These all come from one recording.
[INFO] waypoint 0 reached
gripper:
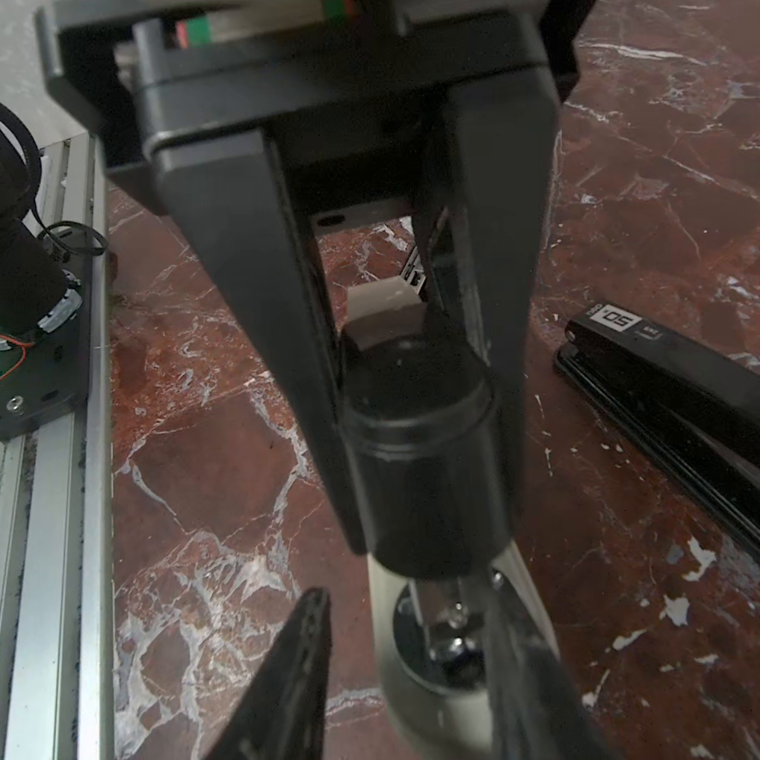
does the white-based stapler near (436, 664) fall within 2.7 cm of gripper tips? Yep.
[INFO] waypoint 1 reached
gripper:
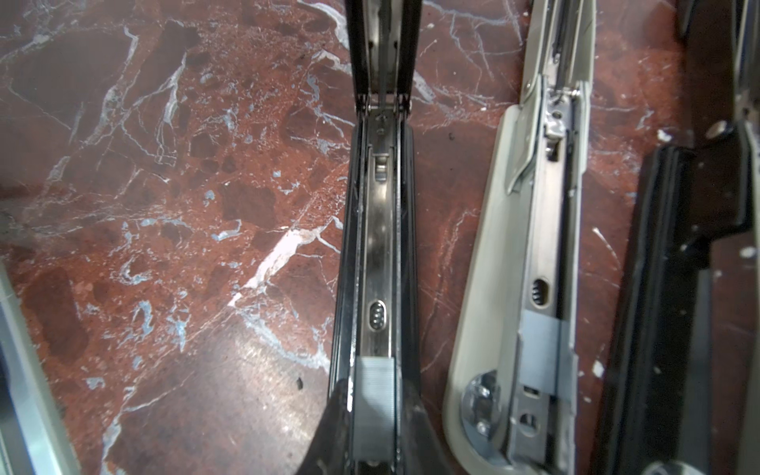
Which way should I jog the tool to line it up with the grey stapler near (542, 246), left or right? Right.
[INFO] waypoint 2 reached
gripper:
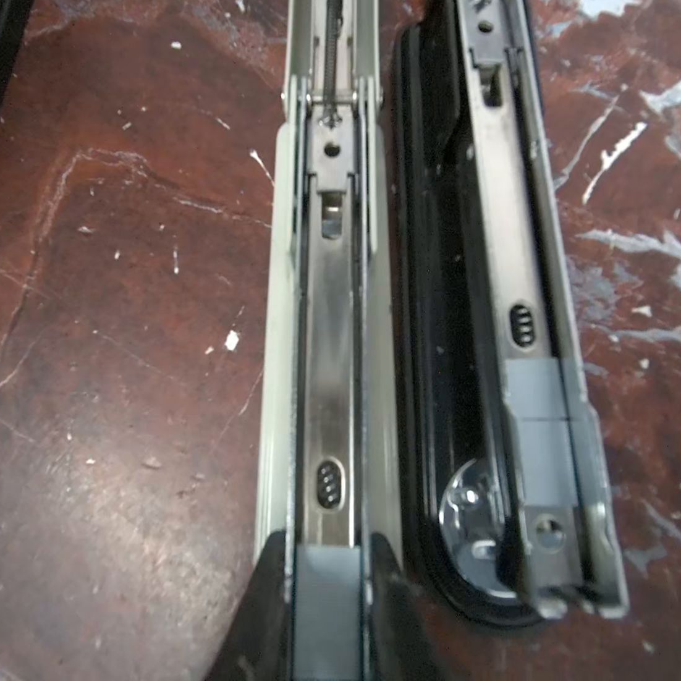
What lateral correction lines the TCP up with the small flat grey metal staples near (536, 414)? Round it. 4 cm to the right.
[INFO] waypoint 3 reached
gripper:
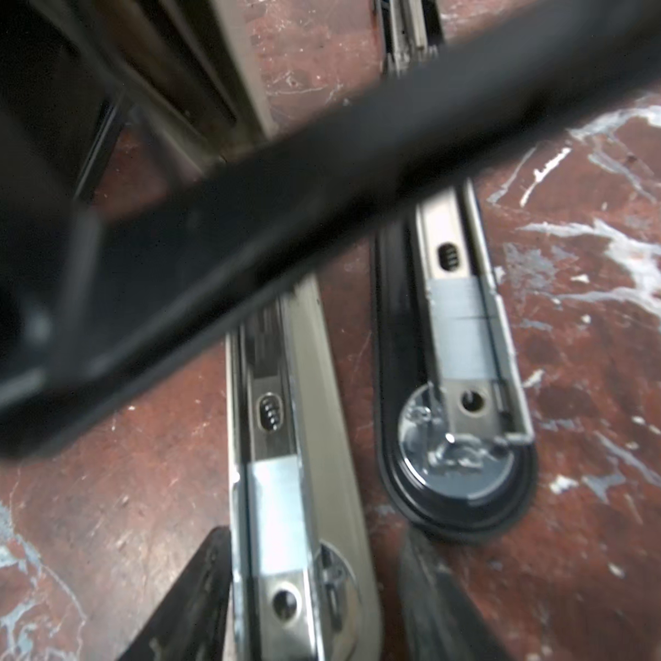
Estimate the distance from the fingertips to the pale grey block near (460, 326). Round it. Roughly 6 cm.
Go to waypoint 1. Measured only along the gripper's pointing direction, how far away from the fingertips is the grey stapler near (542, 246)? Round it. Roughly 2 cm.
